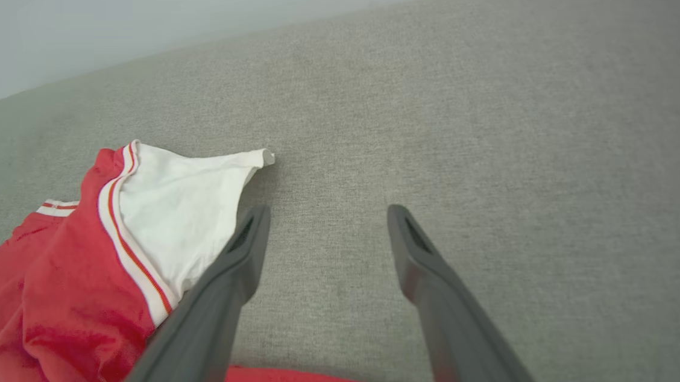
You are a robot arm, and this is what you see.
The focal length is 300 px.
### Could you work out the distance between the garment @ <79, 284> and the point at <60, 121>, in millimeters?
277 mm.

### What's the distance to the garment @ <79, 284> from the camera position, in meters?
0.17 m.

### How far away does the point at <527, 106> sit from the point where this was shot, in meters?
0.22 m.

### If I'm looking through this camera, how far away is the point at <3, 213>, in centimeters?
27 cm.

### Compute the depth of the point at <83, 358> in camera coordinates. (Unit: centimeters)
15 cm.

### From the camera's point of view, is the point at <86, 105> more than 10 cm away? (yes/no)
Yes.

